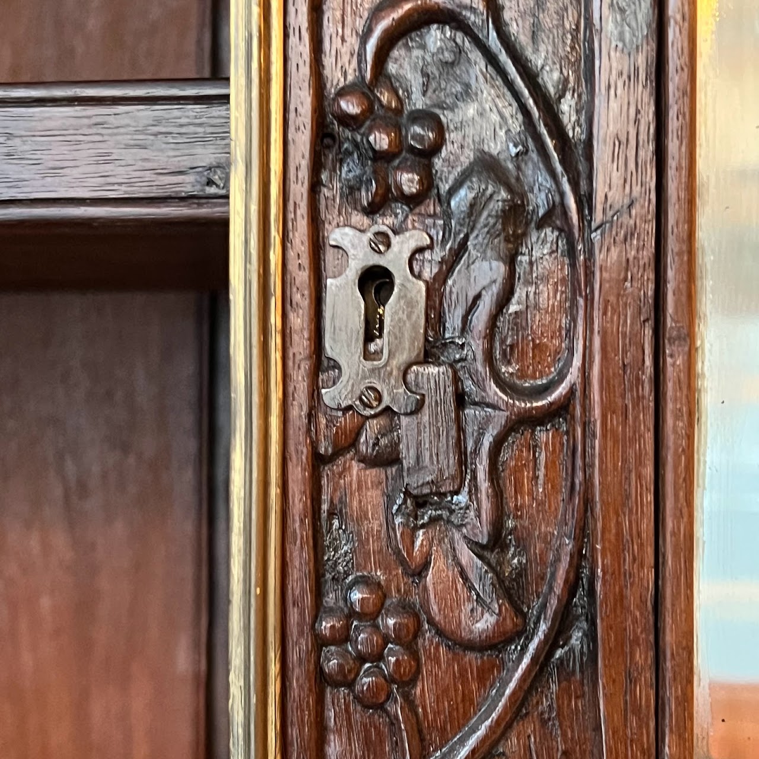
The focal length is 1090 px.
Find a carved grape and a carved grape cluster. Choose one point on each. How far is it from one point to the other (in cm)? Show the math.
Carved grape: pixel (366, 598), depth ≈ 31.0 cm
Carved grape cluster: pixel (389, 143), depth ≈ 31.0 cm
Gap in the image plane ≈ 12.9 cm
Depth gap = 31.0 − 31.0 = 0.0 cm
Distance = √(gap in the image plane² + depth gap²) = √(12.9² + 0.0²) = 12.9 cm
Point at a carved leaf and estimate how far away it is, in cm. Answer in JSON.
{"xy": [466, 596], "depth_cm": 31.0}
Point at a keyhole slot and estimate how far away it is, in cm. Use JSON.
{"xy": [375, 309], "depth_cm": 31.4}
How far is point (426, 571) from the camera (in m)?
0.312
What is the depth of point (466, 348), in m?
0.311
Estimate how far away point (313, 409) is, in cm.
31.2
